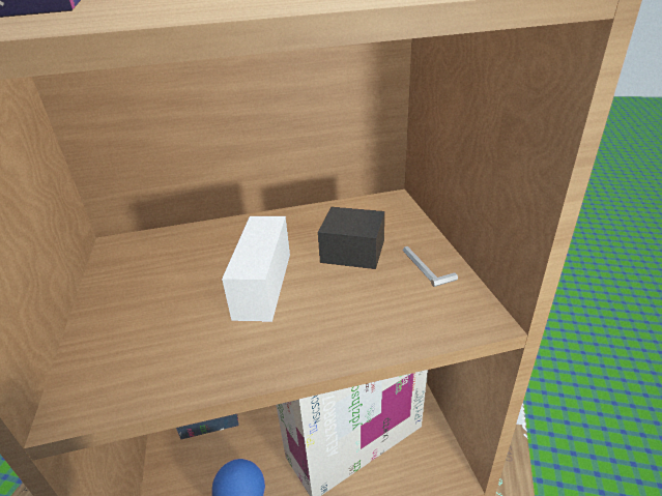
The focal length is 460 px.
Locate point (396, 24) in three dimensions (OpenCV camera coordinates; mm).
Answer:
(31, -105, 216)

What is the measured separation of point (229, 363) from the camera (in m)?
0.359

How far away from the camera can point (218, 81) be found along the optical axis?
0.466 metres

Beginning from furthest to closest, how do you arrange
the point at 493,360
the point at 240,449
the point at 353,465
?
the point at 240,449 → the point at 353,465 → the point at 493,360

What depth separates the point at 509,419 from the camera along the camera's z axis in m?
0.433

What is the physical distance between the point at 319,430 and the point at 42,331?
10.23 inches

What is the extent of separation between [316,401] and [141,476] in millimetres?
268

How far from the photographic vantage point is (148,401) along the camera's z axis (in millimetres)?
333

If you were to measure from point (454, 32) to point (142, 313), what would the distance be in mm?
341

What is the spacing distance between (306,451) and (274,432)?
13.9 centimetres

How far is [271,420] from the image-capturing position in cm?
59.7

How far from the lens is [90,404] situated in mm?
333

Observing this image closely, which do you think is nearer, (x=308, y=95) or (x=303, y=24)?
(x=303, y=24)

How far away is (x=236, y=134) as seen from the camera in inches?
19.68

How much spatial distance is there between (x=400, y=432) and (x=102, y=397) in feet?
1.148

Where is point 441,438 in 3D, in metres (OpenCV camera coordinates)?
(0.137, 0.235, 0.565)

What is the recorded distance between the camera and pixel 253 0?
0.264 metres

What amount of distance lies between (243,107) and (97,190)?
183mm

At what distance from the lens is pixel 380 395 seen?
0.486 metres

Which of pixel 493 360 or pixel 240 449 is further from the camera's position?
pixel 240 449

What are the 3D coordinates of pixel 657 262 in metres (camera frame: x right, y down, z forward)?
(1.584, 0.070, 2.224)

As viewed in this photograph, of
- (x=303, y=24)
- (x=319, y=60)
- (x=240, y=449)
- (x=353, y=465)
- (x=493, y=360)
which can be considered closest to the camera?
(x=303, y=24)

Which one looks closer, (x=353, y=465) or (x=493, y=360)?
(x=493, y=360)
